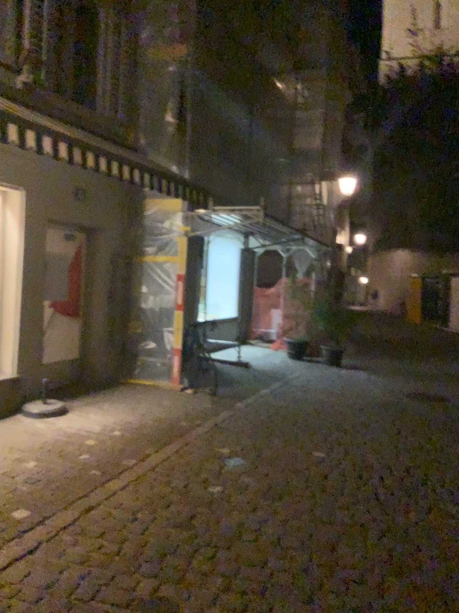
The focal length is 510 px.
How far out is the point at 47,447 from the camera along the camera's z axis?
453cm

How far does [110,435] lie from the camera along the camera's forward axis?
4.97 metres

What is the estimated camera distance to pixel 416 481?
414cm

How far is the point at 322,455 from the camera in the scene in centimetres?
472

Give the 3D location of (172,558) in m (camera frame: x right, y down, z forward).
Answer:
(-0.32, 1.47, 2.94)

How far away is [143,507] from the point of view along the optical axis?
355cm

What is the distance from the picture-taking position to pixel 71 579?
8.93 ft

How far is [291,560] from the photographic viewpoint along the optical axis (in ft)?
9.63

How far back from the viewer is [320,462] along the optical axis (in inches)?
179

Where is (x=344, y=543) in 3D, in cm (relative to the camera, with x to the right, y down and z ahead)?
(71, 149, 315)

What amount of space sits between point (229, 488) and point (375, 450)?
1.64 m

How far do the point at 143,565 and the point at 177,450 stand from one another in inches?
72.3

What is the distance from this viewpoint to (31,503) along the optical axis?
350cm

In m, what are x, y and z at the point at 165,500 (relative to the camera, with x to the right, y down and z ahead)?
(-0.45, 1.43, 3.66)
